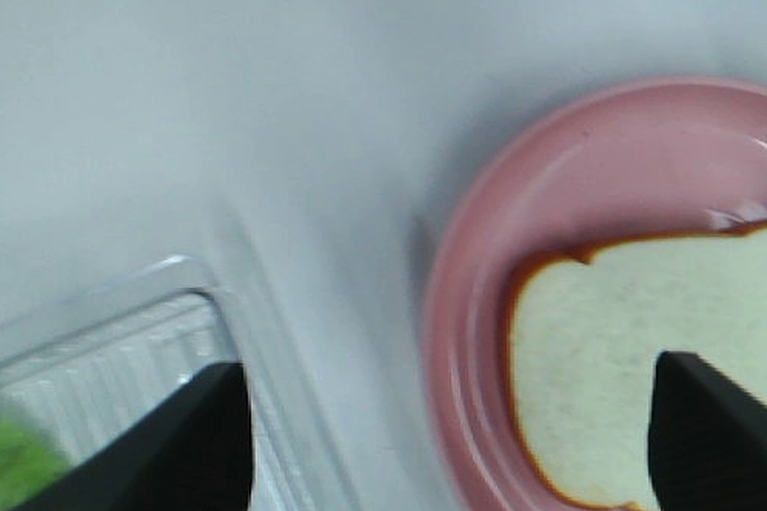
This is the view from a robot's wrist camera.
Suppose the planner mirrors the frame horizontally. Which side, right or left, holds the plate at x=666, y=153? left
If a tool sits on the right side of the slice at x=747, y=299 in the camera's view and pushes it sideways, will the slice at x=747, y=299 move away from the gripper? no
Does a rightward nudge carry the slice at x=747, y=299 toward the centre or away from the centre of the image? away from the centre
